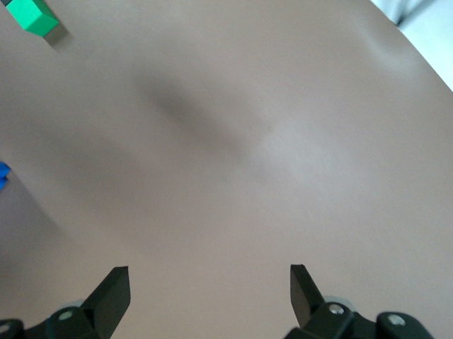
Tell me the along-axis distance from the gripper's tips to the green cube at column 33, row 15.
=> 9.0 in
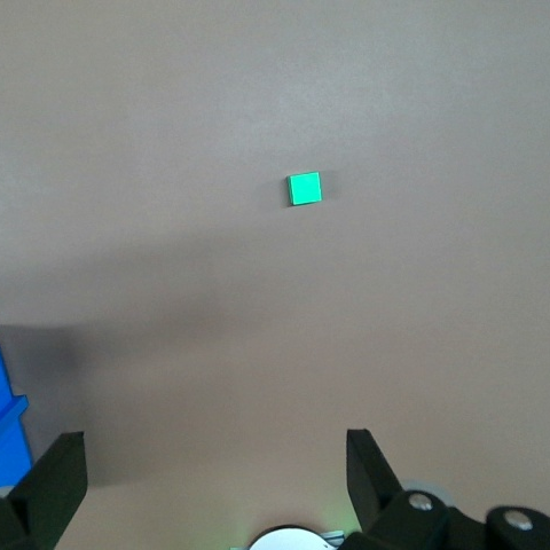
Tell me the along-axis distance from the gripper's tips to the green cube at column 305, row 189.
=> 15.8 in
